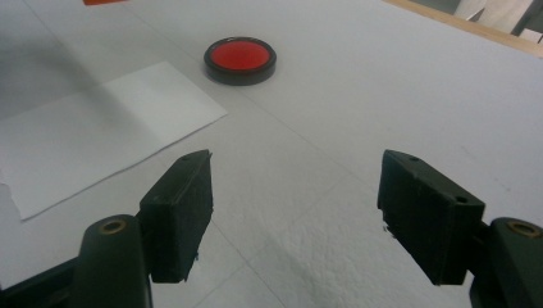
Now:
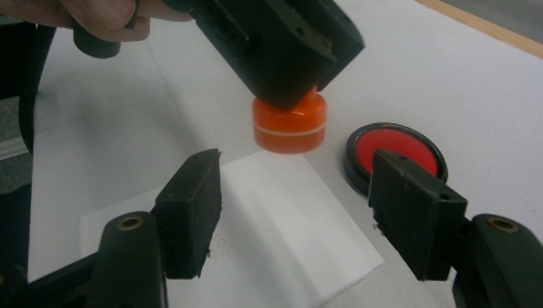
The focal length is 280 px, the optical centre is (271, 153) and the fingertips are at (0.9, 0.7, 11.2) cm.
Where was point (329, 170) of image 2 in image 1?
[192, 71]
